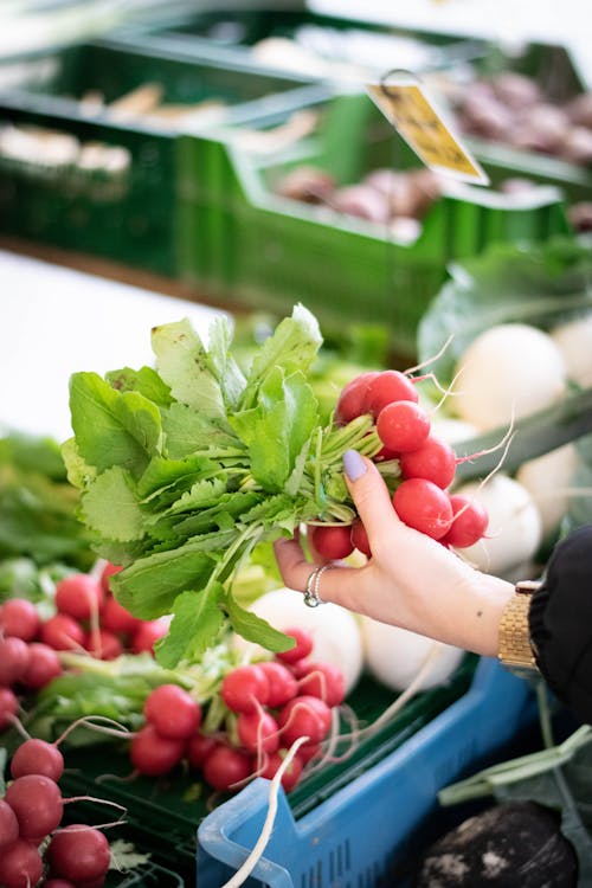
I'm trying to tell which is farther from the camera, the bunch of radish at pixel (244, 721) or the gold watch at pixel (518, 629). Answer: bunch of radish
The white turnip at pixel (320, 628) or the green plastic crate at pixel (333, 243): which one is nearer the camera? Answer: white turnip
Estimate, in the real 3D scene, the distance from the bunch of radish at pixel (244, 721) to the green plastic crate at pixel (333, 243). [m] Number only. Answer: 0.740
